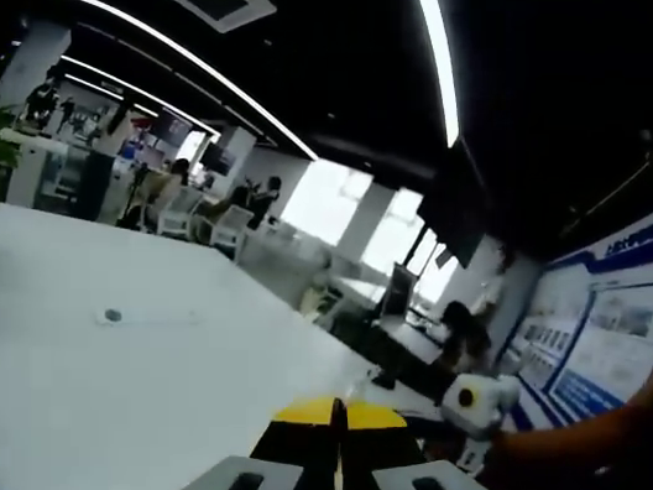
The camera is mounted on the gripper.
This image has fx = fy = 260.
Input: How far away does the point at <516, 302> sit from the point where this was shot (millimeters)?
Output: 3214mm
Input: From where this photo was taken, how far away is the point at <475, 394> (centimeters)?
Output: 23.2cm
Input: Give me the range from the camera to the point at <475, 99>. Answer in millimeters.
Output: 1910mm
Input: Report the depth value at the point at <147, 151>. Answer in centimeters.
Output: 252.3cm
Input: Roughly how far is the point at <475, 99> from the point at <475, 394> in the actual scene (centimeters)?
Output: 260.6cm
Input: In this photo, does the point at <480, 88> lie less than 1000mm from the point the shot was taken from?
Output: No
